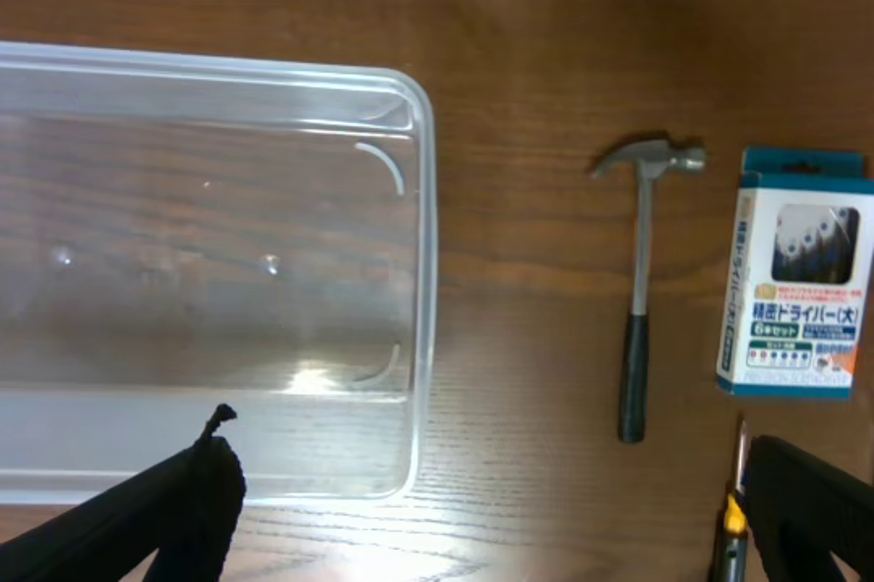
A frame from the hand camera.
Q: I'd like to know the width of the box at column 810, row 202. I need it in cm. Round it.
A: Roughly 8 cm.
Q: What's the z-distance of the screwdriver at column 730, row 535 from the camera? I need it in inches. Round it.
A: Roughly 13 in.
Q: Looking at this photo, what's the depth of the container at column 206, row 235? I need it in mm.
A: Roughly 306 mm.
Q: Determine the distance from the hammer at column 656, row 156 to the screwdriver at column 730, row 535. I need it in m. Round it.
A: Roughly 0.25 m.
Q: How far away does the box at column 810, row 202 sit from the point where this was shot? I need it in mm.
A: Roughly 297 mm.
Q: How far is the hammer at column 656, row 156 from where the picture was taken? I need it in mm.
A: Roughly 297 mm.
